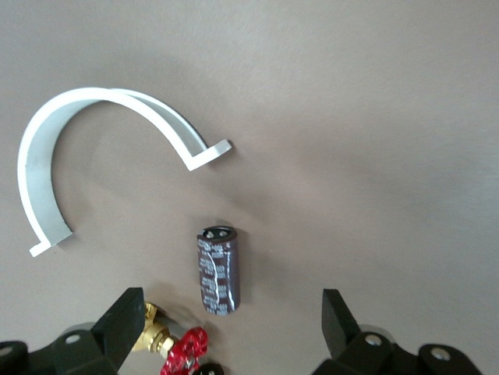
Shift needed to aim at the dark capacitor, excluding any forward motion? 1.3cm to the left / 0.1cm up
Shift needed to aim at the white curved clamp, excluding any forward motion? 16.2cm to the left / 8.1cm up
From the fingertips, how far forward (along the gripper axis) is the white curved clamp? 8.6cm
